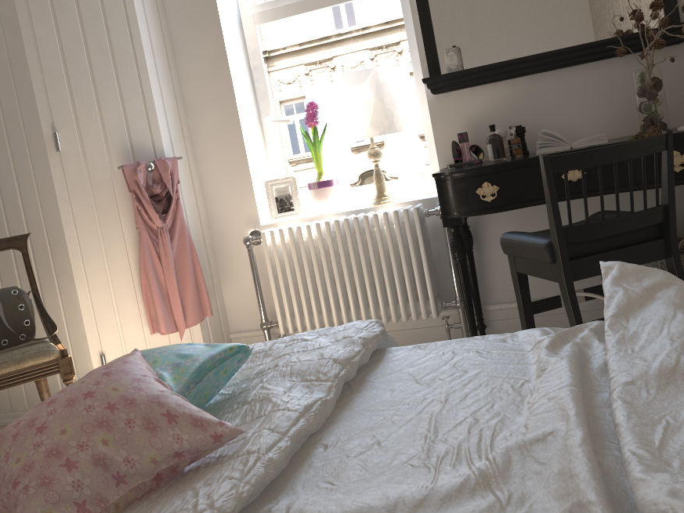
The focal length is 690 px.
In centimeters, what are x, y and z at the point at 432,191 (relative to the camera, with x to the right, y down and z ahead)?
(46, -33, 351)

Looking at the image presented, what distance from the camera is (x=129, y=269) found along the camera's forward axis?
3.23m

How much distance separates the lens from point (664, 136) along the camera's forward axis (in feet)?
7.04

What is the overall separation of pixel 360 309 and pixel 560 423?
2.23m

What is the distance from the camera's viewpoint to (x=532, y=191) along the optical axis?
2.74 metres

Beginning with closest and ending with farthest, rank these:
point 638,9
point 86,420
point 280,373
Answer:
point 86,420, point 280,373, point 638,9

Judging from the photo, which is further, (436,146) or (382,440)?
(436,146)

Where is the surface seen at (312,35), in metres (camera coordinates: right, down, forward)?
(-0.15, -1.15, 3.51)

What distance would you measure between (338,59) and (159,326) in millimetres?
1594

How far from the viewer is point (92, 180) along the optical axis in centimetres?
314

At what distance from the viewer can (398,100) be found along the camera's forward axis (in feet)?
11.3

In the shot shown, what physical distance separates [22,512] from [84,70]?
8.28 feet

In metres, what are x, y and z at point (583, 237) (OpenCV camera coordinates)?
(0.75, -0.06, 2.14)

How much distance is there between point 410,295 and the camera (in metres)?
3.20

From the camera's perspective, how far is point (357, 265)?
3257 mm

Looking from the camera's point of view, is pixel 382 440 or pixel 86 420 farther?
pixel 382 440

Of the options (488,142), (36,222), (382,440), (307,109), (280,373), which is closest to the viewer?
(382,440)

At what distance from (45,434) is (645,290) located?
3.70 feet

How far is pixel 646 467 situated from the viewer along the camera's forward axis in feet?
2.74

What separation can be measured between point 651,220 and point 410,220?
117 cm

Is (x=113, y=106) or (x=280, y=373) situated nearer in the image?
(x=280, y=373)

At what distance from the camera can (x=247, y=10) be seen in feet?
11.8

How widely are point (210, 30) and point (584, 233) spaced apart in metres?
2.17
